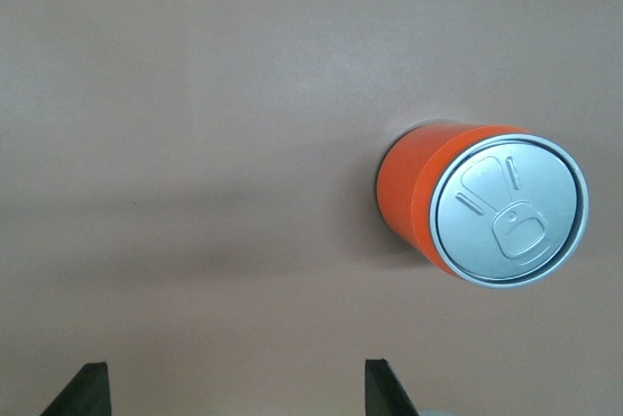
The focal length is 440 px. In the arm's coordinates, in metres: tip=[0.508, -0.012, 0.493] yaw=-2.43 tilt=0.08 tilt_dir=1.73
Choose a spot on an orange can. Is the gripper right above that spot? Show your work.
Orange can: at (489, 198)
Going straight down, the gripper lands at: (270, 187)
Gap right in the picture ≈ 0.229 m
Gap up in the picture ≈ 0.015 m, ignoring height (the point only appears below the landing spot because of the viewpoint)
Picture right, in the arm's axes = (cos(yaw), sin(yaw)) = (cos(-2.43), sin(-2.43)) = (-0.757, -0.653)
Picture up, in the arm's axes = (-sin(yaw), cos(yaw)) = (0.653, -0.757)
Move = gap right × picture right + gap up × picture up = 0.229 × (-0.757, -0.653) + 0.015 × (0.653, -0.757) = (-0.164, -0.161) m
Goal = tip + move = (0.508, -0.012) + (-0.164, -0.161) = (0.344, -0.173) m
Length of the move = √((-0.164)² + (-0.161)²) = 0.230 m
Lined up (within 0.02 m)? 0.230 ≥ 0.02, so no
